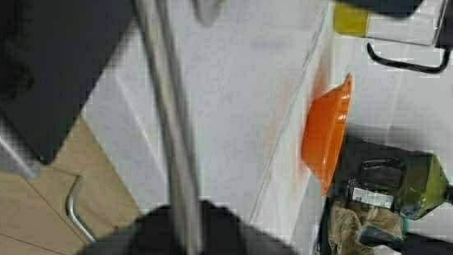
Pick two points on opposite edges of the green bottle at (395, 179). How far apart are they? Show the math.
True size ≈ 12.4 cm
Edges: (389, 209), (402, 149)
Size in the image = √((402 - 389)² + (209 - 149)²) = 61 px
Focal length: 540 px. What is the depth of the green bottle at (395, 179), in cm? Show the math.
Distance = focal length · true size / size in the image = 540 · 12.4 / 61 = 109.8 cm
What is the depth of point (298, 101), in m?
0.64
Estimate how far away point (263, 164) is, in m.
0.56
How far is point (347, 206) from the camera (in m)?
1.26
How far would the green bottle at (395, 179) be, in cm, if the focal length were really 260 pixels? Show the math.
Distance = focal length · true size / size in the image = 260 · 12.4 / 61 = 52.9 cm
